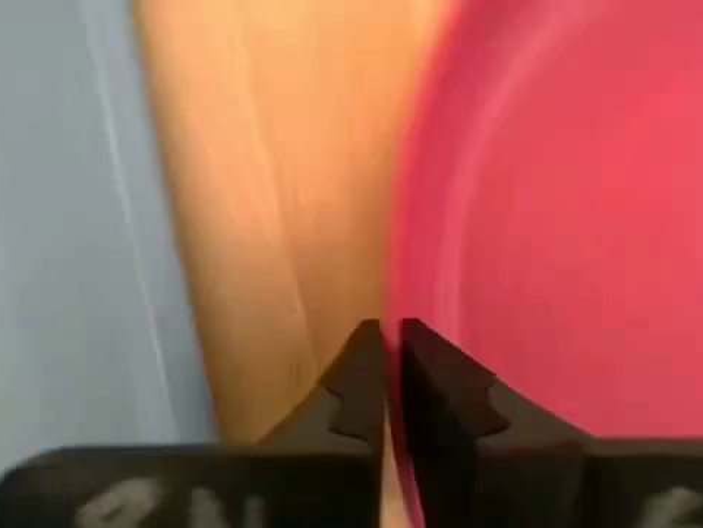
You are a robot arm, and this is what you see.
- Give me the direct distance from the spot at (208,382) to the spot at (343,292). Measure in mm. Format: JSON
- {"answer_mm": 36}
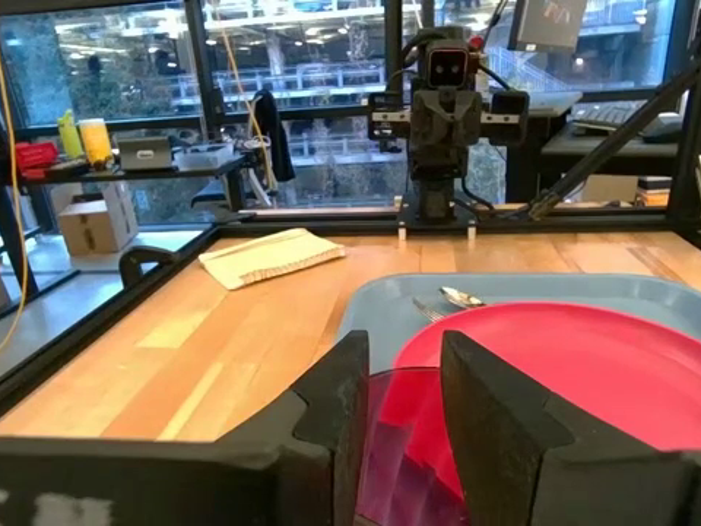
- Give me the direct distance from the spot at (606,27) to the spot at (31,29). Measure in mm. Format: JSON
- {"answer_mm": 3874}
